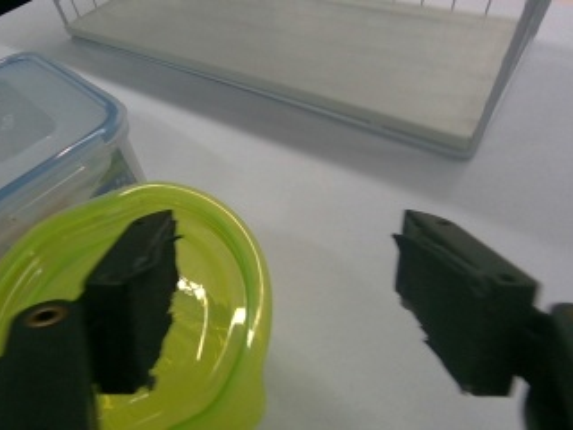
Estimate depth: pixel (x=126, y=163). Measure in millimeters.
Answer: It's roughly 197 mm from the lens.
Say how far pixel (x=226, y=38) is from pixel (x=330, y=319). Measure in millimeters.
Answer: Best guess: 257 mm.
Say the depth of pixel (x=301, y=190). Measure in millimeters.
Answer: It's about 235 mm away.
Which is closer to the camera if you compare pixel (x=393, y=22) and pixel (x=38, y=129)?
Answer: Pixel (x=38, y=129).
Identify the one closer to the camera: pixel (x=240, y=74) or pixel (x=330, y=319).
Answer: Pixel (x=330, y=319), it seems.
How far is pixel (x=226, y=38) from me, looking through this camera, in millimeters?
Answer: Maybe 328 mm.
